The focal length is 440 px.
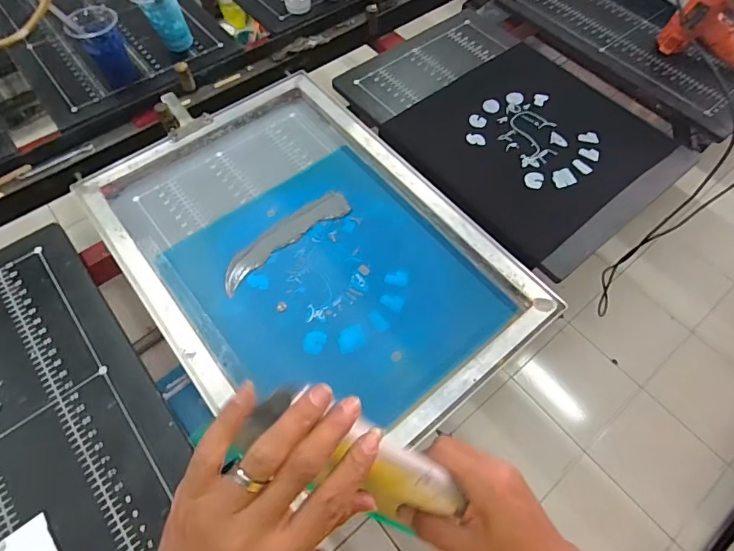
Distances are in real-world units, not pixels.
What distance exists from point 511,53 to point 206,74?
2.134ft

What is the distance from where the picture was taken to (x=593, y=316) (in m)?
1.52

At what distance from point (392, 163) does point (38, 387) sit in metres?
0.63

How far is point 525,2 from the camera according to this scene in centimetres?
107.3

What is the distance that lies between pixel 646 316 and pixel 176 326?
1518 millimetres

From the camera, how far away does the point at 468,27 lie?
3.325 ft

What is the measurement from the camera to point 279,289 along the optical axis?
2.223ft

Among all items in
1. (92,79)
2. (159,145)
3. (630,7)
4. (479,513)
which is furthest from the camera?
(630,7)

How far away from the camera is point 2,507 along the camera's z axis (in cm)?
54.1

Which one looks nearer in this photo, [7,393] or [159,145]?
[7,393]

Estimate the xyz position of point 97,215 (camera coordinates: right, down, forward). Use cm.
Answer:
(-43.4, -9.7, 72.4)

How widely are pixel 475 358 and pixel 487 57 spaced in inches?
27.72

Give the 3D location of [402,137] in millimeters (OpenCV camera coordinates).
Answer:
(69, -265, 844)

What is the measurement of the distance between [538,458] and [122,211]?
4.408ft

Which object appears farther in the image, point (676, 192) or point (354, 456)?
point (676, 192)

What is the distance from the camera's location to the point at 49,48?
3.167 ft

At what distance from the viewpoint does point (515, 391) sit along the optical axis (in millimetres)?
1453

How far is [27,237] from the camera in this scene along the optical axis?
0.74m

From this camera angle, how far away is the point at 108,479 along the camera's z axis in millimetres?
554

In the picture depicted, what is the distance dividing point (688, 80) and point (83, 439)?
50.34 inches

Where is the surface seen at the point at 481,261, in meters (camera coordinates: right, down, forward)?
(0.177, -0.021, 0.679)

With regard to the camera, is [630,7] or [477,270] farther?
[630,7]

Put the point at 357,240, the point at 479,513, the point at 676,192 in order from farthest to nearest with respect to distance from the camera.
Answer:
1. the point at 676,192
2. the point at 357,240
3. the point at 479,513
